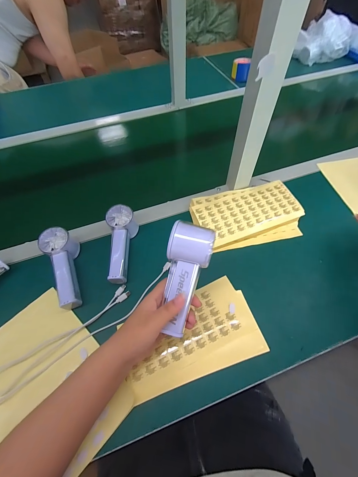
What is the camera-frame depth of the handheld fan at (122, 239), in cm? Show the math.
Opposite edges: (121, 204), (124, 283)
True size across the line of sight ≈ 15.9 cm
Apparent size = √((124 − 121)² + (283 − 204)²) = 79 px
Focal length ≈ 210 px
Distance = focal length × true size ÷ apparent size = 210 × 15.9 ÷ 79 = 42.3 cm
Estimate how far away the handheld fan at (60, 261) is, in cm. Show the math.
Opposite edges: (52, 227), (80, 306)
True size across the line of sight ≈ 15.9 cm
Apparent size = √((80 − 52)² + (306 − 227)²) = 84 px
Distance = focal length × true size ÷ apparent size = 210 × 15.9 ÷ 84 = 39.8 cm
